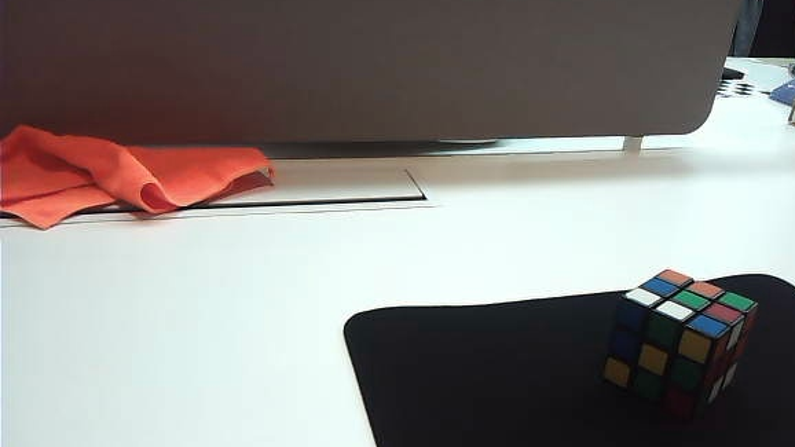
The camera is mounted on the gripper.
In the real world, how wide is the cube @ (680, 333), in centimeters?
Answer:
7.9 cm
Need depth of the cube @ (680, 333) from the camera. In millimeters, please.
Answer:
334 mm
